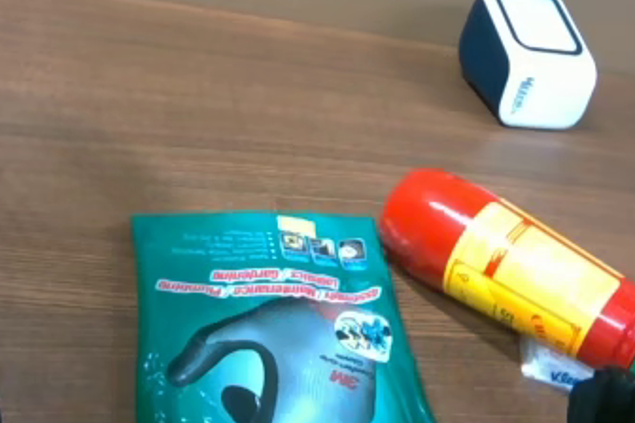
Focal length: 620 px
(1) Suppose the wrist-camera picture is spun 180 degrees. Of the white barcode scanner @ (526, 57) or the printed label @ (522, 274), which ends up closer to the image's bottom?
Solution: The white barcode scanner.
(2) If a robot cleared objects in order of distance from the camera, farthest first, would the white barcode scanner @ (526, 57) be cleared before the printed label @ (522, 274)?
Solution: Yes.
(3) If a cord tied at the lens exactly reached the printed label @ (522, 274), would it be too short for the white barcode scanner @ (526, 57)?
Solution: Yes.
